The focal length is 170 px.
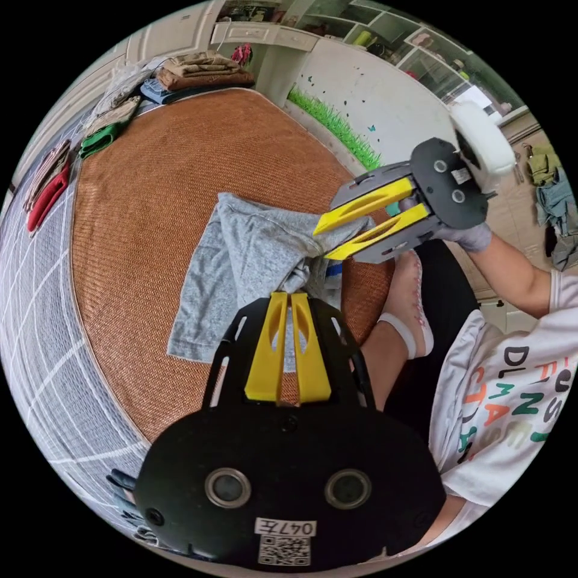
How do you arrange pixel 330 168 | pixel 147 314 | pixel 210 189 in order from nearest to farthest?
pixel 147 314 < pixel 210 189 < pixel 330 168

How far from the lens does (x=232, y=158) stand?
14.62 inches

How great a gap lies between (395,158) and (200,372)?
203.4 cm

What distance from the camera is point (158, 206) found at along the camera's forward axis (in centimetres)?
29.8

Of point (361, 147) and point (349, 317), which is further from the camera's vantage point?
point (361, 147)

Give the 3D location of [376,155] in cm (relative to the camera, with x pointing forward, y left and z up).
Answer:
(124.8, -86.3, 139.1)

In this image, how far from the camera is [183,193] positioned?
0.318 m

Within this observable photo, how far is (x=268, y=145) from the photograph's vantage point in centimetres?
41.2

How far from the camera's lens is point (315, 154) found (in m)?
0.448

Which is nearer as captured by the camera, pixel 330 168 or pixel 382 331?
pixel 382 331

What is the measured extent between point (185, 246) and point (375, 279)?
17.78 inches

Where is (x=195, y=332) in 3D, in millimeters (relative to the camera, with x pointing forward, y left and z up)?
(278, 175, -72)

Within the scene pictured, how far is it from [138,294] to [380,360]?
1.675ft

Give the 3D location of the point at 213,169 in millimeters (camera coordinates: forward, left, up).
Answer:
(350, 205, 327)

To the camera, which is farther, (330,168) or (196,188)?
(330,168)

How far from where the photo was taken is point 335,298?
35.5 cm

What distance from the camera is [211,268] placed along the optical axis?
0.305 meters

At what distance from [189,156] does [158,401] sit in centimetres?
62.8

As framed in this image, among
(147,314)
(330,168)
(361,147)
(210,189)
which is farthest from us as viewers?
(361,147)

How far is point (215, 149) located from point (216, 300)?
46.4cm

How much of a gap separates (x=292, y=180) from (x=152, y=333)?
49.3 cm

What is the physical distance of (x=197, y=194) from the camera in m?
0.327

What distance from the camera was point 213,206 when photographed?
333mm
